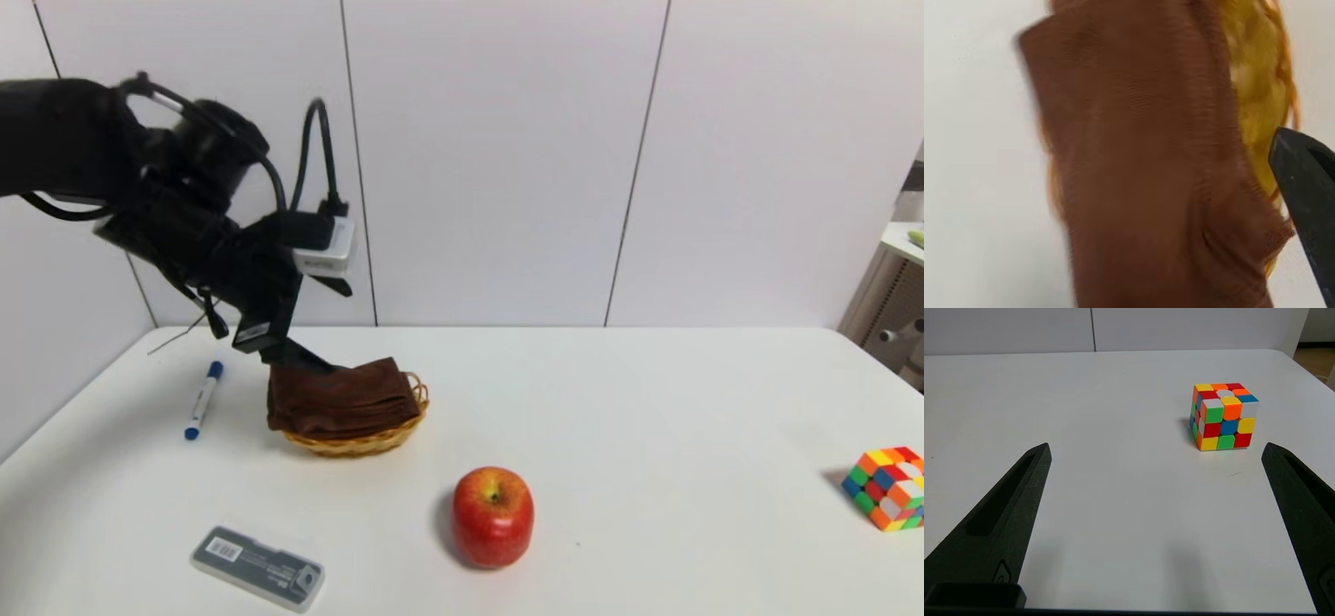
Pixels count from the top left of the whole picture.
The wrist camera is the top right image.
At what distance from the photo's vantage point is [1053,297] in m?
0.357

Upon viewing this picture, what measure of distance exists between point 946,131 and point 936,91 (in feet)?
0.098

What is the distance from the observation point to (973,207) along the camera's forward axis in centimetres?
37.3

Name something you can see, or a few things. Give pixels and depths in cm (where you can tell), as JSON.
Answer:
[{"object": "basket", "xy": [1256, 47], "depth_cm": 24.1}, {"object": "cloth", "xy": [1151, 173]}]

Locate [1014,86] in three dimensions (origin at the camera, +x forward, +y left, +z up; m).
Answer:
(0.350, 0.077, 0.044)

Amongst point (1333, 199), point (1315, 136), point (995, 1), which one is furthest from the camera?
point (995, 1)

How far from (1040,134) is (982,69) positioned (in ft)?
0.202

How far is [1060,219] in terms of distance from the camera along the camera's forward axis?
13.71 inches

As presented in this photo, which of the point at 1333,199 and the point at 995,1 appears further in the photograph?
the point at 995,1

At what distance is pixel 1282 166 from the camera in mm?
134

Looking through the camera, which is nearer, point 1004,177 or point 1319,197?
point 1319,197

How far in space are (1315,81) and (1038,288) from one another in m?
0.213

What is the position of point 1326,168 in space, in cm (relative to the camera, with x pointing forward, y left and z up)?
(11.7, -4.0, -0.3)

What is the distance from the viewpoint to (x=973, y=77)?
36.0cm

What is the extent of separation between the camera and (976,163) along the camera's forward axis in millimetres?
368

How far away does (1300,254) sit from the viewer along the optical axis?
29.9cm

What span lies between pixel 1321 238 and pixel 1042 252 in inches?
10.41

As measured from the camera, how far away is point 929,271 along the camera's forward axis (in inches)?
15.58
